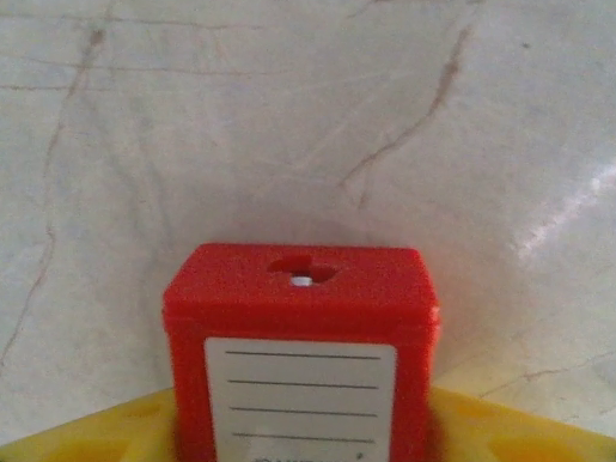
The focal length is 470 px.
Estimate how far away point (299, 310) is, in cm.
6.4
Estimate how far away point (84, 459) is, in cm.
7.1
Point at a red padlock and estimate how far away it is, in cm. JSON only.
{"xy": [302, 345], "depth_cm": 6.6}
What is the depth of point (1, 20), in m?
0.072
